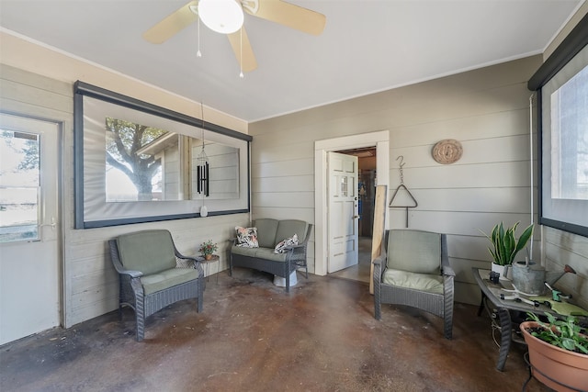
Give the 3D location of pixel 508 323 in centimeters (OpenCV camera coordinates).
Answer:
(157, 93, 176)

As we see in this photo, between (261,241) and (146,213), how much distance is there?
1746 mm

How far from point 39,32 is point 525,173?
4.74 metres

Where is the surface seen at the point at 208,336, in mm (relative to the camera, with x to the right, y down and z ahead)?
(-795, 1302, 2232)

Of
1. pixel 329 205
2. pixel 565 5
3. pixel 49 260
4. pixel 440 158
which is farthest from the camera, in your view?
pixel 329 205

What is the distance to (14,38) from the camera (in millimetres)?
2080

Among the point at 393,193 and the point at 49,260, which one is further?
the point at 393,193

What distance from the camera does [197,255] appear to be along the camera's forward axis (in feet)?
11.7

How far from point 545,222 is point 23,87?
484cm

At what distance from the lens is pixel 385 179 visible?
10.5 feet

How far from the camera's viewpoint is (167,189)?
3145 mm

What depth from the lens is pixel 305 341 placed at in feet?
7.11

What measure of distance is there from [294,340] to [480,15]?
311 centimetres

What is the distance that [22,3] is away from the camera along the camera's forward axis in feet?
5.80

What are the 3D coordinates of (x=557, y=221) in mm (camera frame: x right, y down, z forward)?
(2172, 212, 1989)

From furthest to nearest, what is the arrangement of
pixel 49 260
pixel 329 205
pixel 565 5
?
pixel 329 205, pixel 49 260, pixel 565 5

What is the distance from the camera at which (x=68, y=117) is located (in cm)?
237

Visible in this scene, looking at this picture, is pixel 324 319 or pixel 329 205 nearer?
pixel 324 319

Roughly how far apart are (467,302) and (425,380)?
1555 mm

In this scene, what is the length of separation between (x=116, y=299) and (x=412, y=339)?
123 inches

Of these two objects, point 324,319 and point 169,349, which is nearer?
point 169,349

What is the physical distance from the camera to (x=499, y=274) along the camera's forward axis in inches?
85.2

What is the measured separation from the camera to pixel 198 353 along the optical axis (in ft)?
6.53
